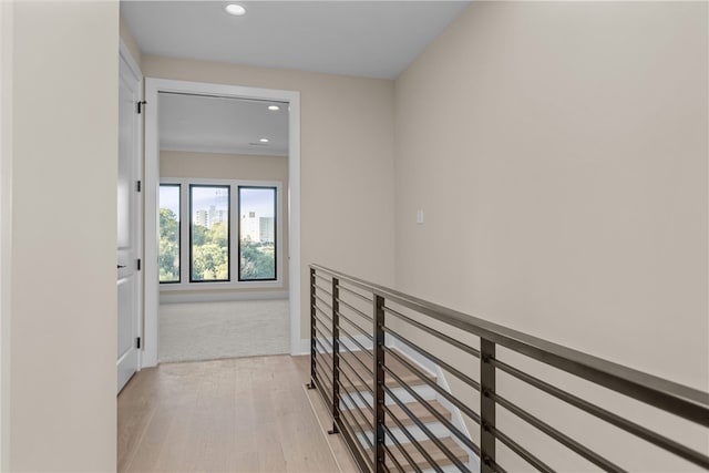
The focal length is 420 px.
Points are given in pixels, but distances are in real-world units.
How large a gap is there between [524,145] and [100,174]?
196 cm

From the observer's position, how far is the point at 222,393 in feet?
9.59

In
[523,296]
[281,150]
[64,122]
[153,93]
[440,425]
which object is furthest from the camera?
[281,150]

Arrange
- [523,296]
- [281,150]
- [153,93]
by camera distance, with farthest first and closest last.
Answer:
[281,150] → [153,93] → [523,296]

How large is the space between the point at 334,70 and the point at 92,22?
2650 millimetres

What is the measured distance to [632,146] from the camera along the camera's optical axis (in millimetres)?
1603

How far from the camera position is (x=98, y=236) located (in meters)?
1.45

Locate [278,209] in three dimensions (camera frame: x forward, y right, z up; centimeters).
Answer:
(774, -139, 49)

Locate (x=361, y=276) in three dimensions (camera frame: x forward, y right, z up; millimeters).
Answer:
(3961, 67, -374)

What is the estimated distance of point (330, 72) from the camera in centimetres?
387

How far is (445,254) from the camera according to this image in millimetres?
3080

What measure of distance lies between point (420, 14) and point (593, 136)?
63.8 inches

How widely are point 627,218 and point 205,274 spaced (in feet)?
22.9

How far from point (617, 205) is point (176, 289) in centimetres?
702

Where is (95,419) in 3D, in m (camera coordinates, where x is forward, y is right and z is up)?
(1.42, -0.87, -0.61)

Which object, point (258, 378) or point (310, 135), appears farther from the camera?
point (310, 135)

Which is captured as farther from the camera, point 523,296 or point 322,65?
point 322,65

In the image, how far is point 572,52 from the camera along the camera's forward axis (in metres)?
1.89

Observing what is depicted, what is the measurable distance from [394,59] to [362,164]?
37.7 inches

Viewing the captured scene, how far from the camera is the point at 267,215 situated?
7.79 m

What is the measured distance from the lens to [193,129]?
5867 millimetres

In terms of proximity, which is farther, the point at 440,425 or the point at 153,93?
the point at 153,93

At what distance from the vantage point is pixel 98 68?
4.77 ft
